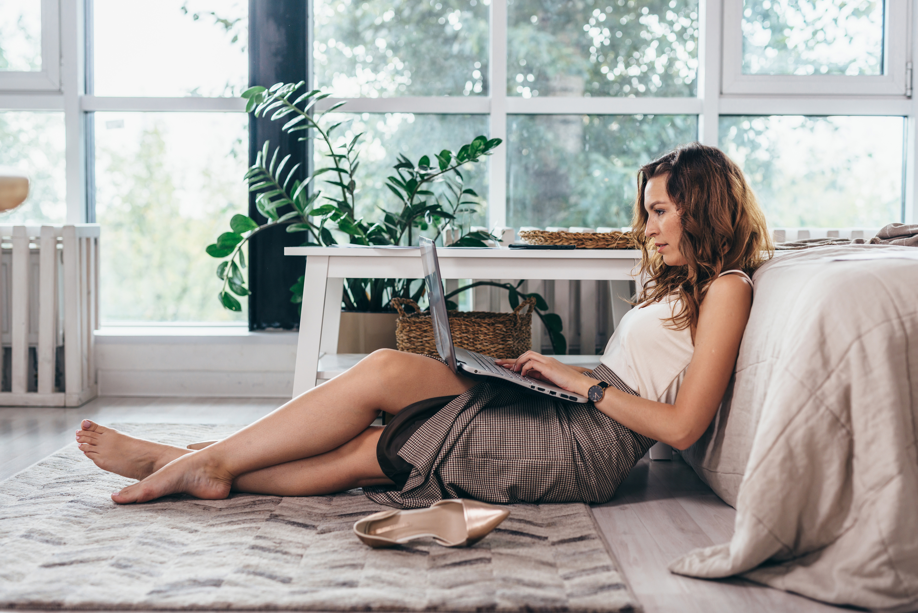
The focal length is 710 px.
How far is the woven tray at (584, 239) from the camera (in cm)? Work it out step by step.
Edge pixels: (521, 239), (634, 239)
Physical size ≈ 30.6 cm
Apparent size = 634 − 521 = 113 px
Depth = focal length × physical size ÷ apparent size = 710 × 30.6 ÷ 113 = 192.3 cm
